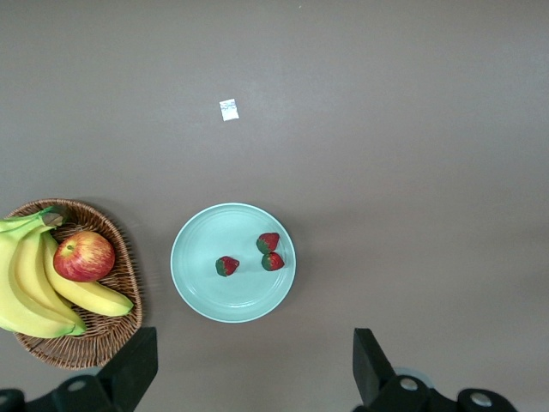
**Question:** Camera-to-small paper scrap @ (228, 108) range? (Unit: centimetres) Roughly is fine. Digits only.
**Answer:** 51

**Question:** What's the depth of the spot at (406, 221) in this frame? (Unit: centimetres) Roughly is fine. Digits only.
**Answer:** 56

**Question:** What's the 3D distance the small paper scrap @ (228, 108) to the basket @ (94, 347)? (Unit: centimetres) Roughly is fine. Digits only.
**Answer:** 45

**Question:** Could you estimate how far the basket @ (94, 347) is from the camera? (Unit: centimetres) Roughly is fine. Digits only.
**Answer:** 54

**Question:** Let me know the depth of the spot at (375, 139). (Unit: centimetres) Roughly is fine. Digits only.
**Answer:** 53

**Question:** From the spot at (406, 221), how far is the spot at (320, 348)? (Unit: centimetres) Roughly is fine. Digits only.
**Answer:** 26

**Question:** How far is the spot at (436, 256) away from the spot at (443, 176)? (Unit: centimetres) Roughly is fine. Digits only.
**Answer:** 14

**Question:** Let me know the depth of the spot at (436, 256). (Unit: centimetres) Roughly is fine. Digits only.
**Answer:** 57

